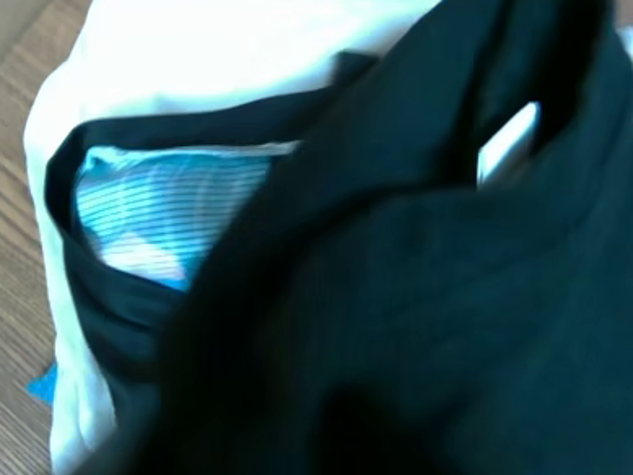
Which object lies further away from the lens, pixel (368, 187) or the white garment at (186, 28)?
the white garment at (186, 28)
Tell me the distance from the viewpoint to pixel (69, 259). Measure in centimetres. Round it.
around 18 centimetres
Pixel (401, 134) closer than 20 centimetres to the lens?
yes
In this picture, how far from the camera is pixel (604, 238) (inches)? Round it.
around 8 inches
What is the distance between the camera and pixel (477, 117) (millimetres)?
around 180 millimetres
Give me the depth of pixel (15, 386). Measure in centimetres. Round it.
around 28 centimetres
